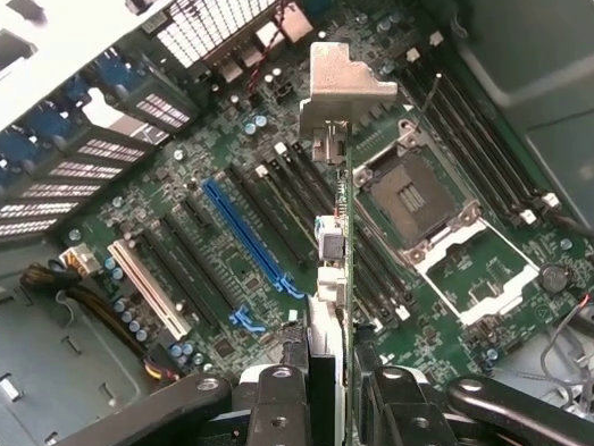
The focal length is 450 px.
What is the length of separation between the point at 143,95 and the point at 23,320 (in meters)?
0.151

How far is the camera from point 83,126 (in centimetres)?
22.7

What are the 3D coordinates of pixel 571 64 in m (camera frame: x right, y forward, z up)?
(0.149, 0.235, 0.086)

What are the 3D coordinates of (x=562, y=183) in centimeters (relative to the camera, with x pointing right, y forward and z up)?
(19.4, 32.0, 2.9)

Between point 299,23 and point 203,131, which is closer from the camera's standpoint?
point 299,23

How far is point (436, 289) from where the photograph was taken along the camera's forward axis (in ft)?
1.000

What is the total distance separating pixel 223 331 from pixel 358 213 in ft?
0.444

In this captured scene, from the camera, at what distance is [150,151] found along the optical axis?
329 mm

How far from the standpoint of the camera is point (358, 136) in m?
0.332

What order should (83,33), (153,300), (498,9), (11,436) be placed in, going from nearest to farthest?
(83,33) < (11,436) < (498,9) < (153,300)

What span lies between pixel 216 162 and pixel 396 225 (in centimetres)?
14.2

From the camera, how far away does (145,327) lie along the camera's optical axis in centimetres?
34.1

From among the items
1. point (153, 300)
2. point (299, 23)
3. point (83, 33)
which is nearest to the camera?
point (83, 33)

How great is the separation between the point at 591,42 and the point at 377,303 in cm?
20.9

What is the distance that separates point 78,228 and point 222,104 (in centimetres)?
14.3

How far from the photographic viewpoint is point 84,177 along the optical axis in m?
0.286

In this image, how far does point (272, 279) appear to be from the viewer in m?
0.329

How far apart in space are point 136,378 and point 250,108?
212 mm

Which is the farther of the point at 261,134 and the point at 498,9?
the point at 261,134

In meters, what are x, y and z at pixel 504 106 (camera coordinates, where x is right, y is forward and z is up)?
(0.152, 0.321, 0.086)

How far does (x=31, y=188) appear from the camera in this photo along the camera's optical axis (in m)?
0.246

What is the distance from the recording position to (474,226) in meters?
0.323

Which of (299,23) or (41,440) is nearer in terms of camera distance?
(41,440)
